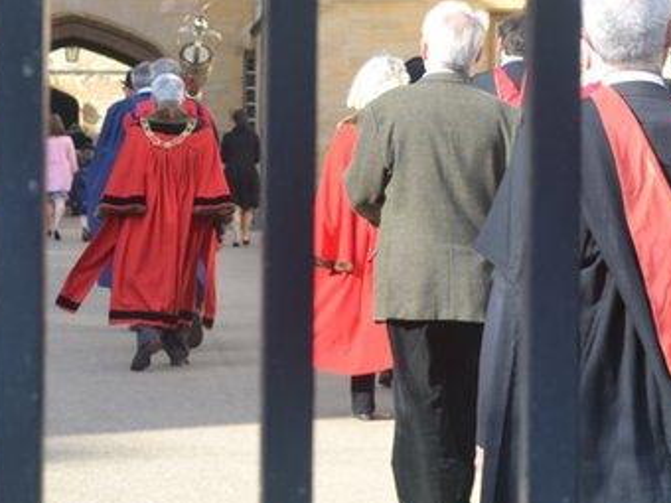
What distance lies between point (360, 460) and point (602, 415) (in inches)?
211

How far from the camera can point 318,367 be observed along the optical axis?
34.6ft

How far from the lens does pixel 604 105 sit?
3691 mm

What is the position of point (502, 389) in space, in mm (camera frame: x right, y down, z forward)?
(293, 243, 3739)

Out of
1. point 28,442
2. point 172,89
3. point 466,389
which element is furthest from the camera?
point 172,89

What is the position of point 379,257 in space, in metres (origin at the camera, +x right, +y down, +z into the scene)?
(0.16, 0.02, 7.66)

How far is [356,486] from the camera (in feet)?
26.5

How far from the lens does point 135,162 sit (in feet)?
41.6

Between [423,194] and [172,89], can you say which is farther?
[172,89]

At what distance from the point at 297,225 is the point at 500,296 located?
2402mm

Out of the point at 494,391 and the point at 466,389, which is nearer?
the point at 494,391

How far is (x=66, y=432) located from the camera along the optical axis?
31.0 ft

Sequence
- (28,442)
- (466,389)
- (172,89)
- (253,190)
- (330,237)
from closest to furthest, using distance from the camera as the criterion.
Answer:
(28,442) < (466,389) < (330,237) < (172,89) < (253,190)

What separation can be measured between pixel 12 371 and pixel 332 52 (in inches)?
1513

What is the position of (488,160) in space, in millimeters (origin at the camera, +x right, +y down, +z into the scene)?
(545, -323, 7581)

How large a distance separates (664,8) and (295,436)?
254cm

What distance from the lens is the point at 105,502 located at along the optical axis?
25.0 feet

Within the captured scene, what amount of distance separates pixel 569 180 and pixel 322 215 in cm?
850

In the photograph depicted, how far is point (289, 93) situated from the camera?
4.84ft

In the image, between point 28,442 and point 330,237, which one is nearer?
point 28,442

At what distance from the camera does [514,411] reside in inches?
142

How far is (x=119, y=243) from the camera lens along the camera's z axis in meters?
12.9

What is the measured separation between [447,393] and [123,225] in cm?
607
